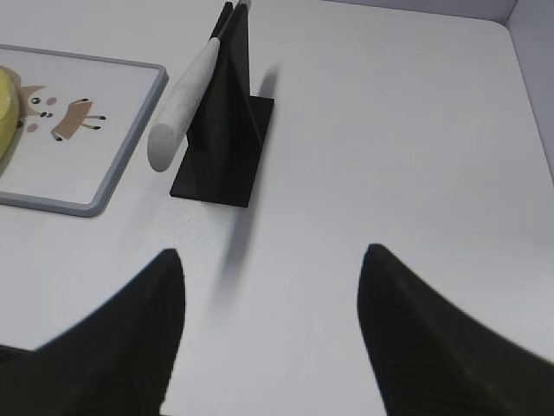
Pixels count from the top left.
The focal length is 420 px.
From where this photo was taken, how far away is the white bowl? I can't tell, because I don't see any white bowl.
Find the black stand and give the pixel. 221,130
Let me know the depth of the point at 428,155. Roughly 45.6 centimeters
